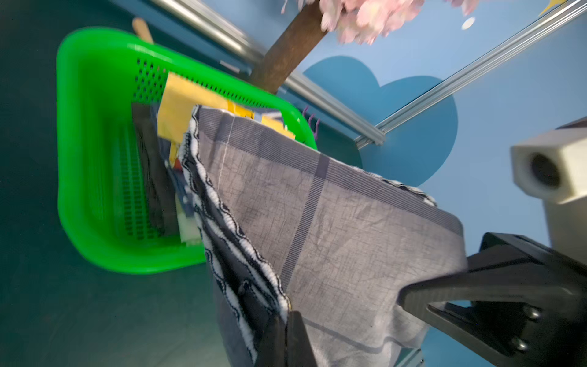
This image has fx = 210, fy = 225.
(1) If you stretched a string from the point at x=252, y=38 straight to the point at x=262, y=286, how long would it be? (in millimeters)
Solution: 489
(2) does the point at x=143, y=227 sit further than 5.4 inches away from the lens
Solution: Yes
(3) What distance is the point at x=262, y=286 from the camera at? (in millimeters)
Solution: 82
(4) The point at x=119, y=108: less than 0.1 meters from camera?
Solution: No
